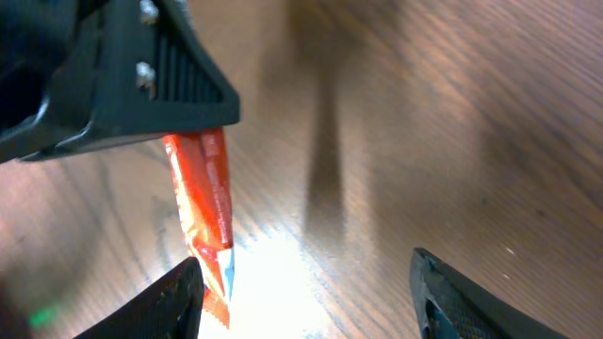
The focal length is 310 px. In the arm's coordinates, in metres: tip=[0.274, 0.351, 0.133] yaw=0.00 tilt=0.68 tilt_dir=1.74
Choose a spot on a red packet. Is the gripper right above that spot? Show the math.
Red packet: pixel (195, 150)
Where the gripper would land: (323, 258)
Error right in the image ≈ -0.044 m
Error up in the image ≈ 0.047 m
Image right, in the arm's axes = (cos(yaw), sin(yaw)) = (cos(0.00), sin(0.00)) = (1.000, 0.000)
Image up, in the arm's axes = (-sin(yaw), cos(yaw)) = (0.000, 1.000)
Move = error right × image right + error up × image up = -0.044 × (1.000, 0.000) + 0.047 × (0.000, 1.000) = (-0.044, 0.047) m
Goal = tip + move = (0.274, 0.351) + (-0.044, 0.047) = (0.230, 0.398) m
Length of the move = √((-0.044)² + 0.047²) = 0.064 m
Lined up (within 0.02 m)? 0.064 ≥ 0.02, so no
